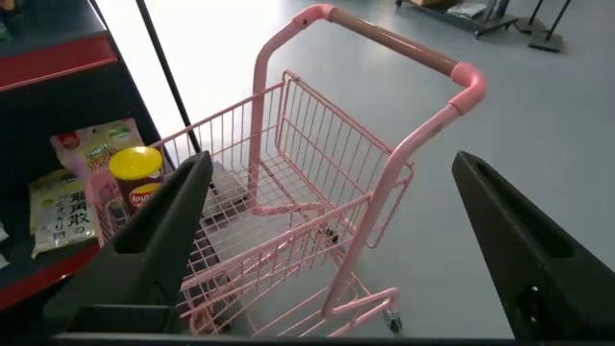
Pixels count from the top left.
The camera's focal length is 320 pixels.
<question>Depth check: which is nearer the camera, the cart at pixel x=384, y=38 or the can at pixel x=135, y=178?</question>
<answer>The can</answer>
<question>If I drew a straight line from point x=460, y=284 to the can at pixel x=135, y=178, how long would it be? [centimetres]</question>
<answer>116.1 centimeters</answer>
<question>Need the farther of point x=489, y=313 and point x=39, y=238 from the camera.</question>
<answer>Point x=489, y=313</answer>
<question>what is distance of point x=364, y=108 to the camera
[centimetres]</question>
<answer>192.2 centimeters</answer>
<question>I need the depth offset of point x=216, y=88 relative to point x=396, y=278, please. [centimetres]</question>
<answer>94.5 centimeters</answer>
